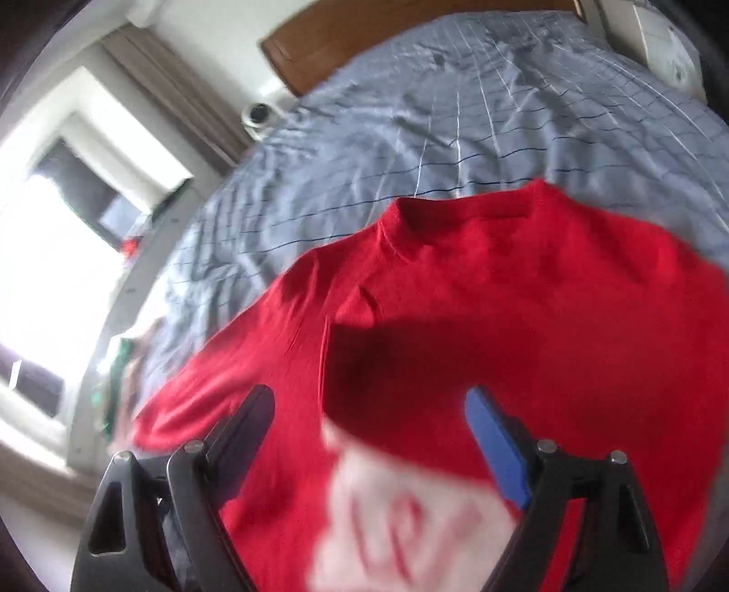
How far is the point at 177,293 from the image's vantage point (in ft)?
1.621

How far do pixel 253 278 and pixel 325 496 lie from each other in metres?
0.281

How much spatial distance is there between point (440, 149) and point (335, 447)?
0.339 meters

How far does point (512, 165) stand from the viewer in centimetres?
22.6

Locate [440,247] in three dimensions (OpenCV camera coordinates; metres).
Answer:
(0.056, -0.051, 0.212)

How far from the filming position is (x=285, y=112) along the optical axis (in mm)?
1568

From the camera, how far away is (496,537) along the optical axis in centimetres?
9.3

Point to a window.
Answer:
(54, 254)

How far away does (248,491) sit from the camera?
0.173 metres

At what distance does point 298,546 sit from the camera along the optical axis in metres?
0.133

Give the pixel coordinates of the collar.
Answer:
[410,213]

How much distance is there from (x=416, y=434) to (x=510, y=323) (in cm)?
8.4

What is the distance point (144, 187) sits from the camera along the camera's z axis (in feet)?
5.537

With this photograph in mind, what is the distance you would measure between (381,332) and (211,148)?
2225 mm

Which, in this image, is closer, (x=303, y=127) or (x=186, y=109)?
(x=303, y=127)

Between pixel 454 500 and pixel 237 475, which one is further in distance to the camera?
pixel 454 500

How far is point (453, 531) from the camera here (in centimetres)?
10.5

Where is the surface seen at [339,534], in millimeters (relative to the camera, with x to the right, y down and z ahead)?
(-18, 133, 129)

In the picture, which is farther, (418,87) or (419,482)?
(418,87)
